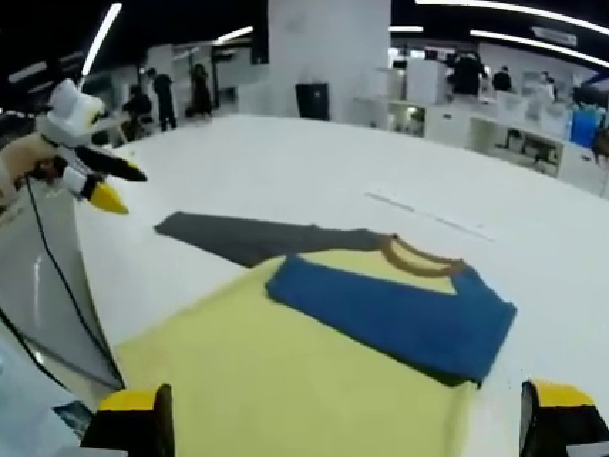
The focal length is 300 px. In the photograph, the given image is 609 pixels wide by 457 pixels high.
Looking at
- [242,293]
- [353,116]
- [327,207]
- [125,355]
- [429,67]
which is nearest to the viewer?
[125,355]

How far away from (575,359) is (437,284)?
0.223 m

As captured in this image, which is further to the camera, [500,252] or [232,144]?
[232,144]

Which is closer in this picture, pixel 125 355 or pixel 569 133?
pixel 125 355

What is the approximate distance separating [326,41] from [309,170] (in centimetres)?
257.8

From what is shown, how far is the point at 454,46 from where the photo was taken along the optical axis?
16.781 feet

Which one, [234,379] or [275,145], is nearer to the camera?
[234,379]

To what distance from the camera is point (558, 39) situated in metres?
3.236

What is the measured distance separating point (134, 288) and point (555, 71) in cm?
711.9

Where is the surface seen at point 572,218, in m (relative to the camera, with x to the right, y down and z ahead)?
(0.650, -0.043, 0.524)

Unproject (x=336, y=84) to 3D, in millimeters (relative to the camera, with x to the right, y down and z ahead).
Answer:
(287, -1488, 2855)

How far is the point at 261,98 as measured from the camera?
2.225m

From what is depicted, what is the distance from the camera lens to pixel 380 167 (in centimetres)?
81.9

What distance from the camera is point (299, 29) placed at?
2802 millimetres

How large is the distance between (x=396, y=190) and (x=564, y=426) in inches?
25.85

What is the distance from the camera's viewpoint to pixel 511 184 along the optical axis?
0.702 metres

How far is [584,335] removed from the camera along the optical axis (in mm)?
252

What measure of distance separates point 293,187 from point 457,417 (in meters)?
0.595

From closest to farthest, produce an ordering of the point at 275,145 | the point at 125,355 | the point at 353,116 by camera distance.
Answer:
1. the point at 125,355
2. the point at 275,145
3. the point at 353,116

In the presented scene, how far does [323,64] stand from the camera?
280.6 cm

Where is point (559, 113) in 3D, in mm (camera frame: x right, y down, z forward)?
(1850, -941, 1534)

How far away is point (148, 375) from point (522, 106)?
254.9 cm

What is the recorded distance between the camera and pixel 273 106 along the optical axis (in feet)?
7.537
